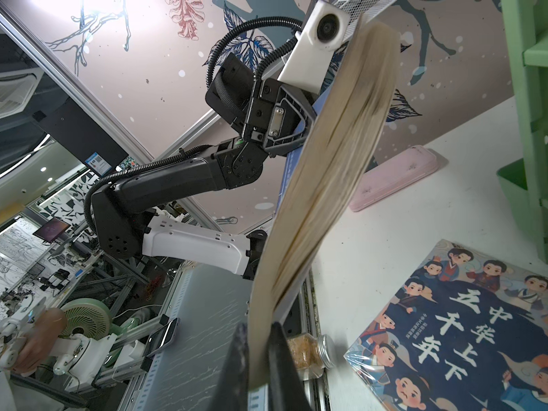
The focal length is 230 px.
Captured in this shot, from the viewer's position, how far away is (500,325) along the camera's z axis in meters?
0.287

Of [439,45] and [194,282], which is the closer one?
[439,45]

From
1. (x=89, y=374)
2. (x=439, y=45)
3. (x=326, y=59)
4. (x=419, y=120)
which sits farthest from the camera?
(x=89, y=374)

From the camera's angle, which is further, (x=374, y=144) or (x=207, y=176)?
(x=207, y=176)

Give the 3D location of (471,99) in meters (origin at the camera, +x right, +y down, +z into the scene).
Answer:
(0.493, -0.250, 0.611)

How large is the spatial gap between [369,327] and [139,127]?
0.724 m

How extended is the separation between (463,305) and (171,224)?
0.456m

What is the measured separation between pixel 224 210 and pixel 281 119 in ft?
1.976

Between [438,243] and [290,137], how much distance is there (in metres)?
0.315

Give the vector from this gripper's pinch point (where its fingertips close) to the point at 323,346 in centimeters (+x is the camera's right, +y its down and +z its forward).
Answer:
(8.2, 15.3, 26.9)

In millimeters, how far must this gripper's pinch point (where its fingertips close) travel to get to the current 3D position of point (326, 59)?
243

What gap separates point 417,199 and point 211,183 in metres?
0.423

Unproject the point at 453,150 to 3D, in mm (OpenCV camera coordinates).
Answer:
(394, -115, 537)

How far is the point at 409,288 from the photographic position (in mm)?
369

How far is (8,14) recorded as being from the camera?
49.9cm

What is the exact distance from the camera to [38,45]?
531mm

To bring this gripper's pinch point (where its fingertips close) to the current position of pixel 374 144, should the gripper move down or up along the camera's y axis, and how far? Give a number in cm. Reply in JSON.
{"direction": "up", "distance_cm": 7.2}

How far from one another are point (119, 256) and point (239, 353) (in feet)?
1.295

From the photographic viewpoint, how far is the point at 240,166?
0.350 metres

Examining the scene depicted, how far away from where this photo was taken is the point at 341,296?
455mm

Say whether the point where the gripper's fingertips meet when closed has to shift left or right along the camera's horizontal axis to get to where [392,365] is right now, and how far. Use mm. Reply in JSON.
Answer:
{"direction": "right", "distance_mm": 161}

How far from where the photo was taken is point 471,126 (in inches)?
21.74

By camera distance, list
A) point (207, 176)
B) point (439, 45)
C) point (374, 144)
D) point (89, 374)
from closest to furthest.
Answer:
point (374, 144)
point (207, 176)
point (439, 45)
point (89, 374)

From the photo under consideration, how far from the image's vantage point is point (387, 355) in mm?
327

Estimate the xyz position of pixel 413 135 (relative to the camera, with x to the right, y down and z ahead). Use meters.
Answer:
(0.382, -0.180, 0.662)

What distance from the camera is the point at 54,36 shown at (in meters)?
0.531

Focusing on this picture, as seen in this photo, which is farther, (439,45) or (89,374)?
(89,374)
